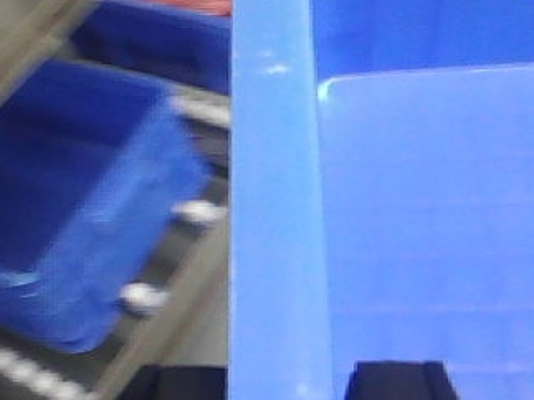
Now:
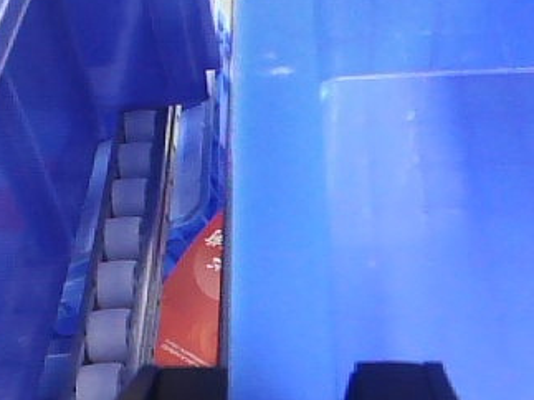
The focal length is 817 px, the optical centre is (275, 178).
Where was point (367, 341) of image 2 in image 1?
[363, 338]
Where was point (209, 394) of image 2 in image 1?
on the gripper
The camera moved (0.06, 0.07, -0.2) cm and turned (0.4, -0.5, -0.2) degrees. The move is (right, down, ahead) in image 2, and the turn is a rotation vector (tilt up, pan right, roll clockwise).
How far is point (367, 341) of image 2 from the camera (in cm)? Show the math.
In image 1: (363, 338)
Lens distortion: small
Without the rotation = (363, 338) rotated by (-0.4, 0.5, 0.2) degrees = (370, 344)
Shift in x = 370 − 367 = 3 px, too small to triangulate
Depth ≈ 30.0 cm
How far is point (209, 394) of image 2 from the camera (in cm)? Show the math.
In image 1: it moves with the camera, so can't triangulate
Depth ≈ 10.6 cm
